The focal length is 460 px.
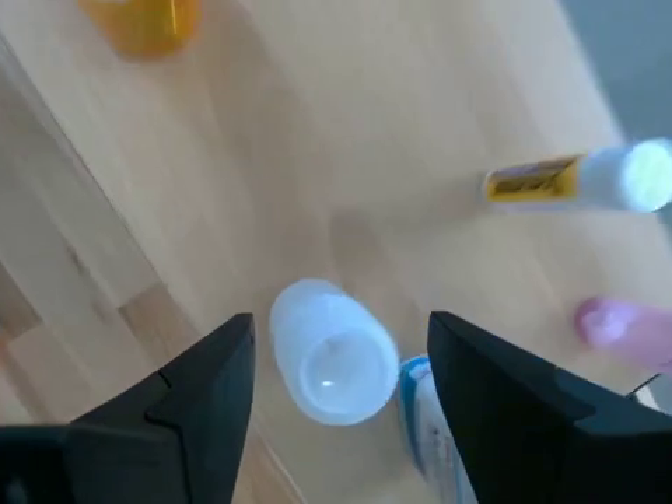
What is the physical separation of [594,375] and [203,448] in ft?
0.656

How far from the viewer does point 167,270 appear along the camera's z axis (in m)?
0.168

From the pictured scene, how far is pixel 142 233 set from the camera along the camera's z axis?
165 mm

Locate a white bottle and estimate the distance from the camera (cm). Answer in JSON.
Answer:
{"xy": [331, 349], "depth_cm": 12.0}

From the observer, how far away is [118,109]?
0.160m

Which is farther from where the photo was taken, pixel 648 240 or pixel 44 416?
pixel 44 416

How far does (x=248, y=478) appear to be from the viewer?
0.332 metres

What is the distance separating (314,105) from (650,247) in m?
0.163

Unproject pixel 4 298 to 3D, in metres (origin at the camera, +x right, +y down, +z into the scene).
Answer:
(-0.222, 0.031, 0.288)

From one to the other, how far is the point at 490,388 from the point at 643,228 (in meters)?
0.174

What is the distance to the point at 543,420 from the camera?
0.218 ft

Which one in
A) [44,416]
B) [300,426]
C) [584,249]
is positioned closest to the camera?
[300,426]

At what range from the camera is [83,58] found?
0.512ft

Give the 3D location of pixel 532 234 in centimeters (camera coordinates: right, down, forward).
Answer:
(8.4, -0.7, 19.9)

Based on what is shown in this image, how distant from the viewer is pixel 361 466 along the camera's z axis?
190 millimetres

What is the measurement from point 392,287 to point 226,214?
0.073 meters

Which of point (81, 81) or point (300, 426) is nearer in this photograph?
point (81, 81)

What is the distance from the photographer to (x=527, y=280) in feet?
0.658
